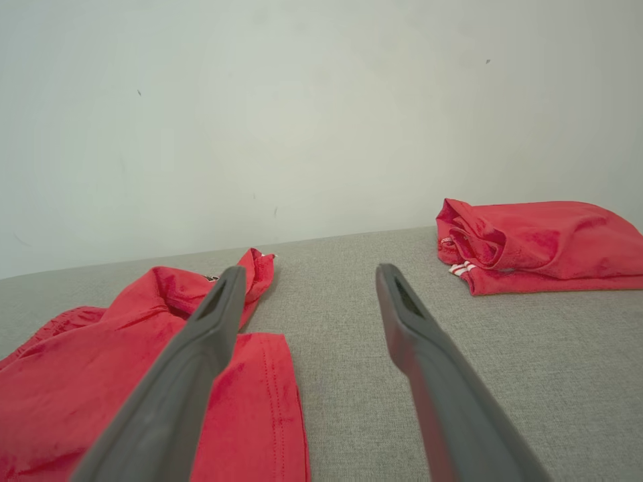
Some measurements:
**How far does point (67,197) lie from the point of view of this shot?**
0.641 m or so.

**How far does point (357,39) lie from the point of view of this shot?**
0.497 m or so.

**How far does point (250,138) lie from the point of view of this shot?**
0.569 m or so.

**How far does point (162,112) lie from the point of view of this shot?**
0.560 m or so.

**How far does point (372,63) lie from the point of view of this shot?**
0.509 m or so.

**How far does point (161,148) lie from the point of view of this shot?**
0.586 m or so.

